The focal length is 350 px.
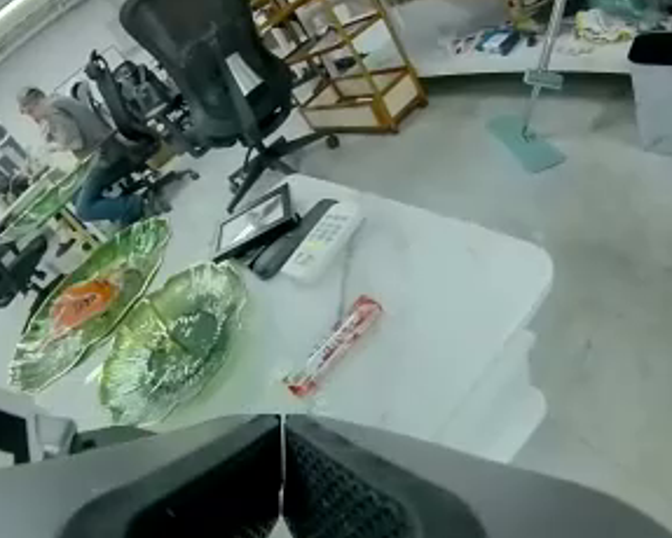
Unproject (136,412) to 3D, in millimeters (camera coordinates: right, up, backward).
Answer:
(-225, -172, -359)

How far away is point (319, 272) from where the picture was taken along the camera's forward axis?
0.418m

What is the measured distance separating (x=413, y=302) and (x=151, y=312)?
38.8cm

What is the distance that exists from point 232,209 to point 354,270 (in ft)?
4.227

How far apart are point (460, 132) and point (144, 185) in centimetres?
219.4

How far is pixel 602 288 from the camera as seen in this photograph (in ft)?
2.224

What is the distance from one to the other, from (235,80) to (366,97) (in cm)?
82.8

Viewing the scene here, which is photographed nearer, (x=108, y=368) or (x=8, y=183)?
(x=108, y=368)

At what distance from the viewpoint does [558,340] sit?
66.5 centimetres

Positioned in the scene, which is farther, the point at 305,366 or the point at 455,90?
the point at 455,90

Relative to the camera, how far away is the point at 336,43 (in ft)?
4.105

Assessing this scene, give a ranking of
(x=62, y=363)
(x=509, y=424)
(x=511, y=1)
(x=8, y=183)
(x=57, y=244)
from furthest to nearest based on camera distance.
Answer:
(x=57, y=244) > (x=8, y=183) > (x=511, y=1) > (x=509, y=424) > (x=62, y=363)

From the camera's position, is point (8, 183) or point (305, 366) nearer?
point (305, 366)

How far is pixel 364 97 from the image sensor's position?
5.877 feet

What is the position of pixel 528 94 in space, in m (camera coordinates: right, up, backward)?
(0.754, 0.652, -1.213)

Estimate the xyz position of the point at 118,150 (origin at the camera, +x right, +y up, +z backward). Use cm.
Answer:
(-143.0, 77.9, -199.6)

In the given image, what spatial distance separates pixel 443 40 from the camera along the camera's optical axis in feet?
4.605

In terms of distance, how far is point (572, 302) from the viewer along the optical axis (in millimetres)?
696

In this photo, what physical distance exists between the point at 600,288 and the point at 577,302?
0.061 metres

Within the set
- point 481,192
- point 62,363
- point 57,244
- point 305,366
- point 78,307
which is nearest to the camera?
point 62,363

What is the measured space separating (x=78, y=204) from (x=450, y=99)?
7.599ft

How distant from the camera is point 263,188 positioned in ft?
5.632

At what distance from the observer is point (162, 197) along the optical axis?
8.103 ft
